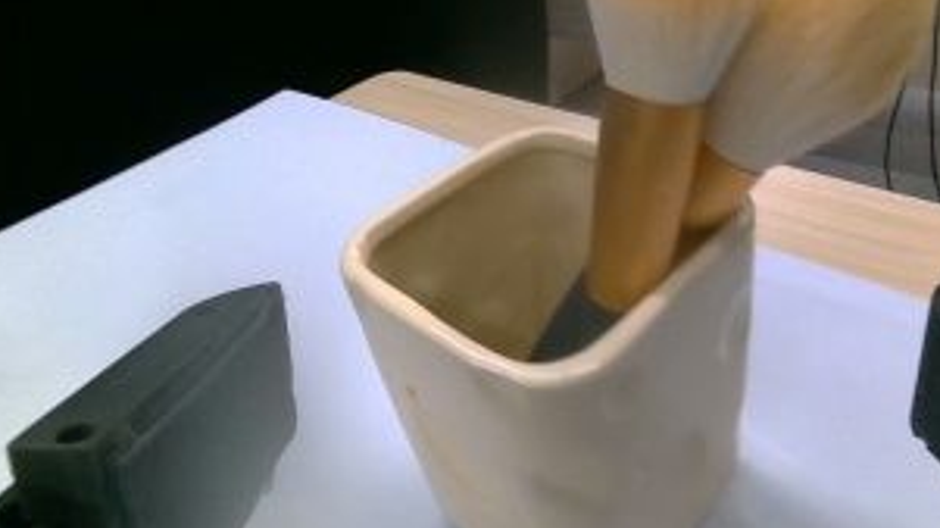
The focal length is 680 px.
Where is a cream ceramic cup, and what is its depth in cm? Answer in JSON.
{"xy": [579, 445], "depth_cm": 13.6}
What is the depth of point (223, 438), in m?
0.07
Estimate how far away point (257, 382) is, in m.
0.08
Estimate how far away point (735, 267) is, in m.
0.15
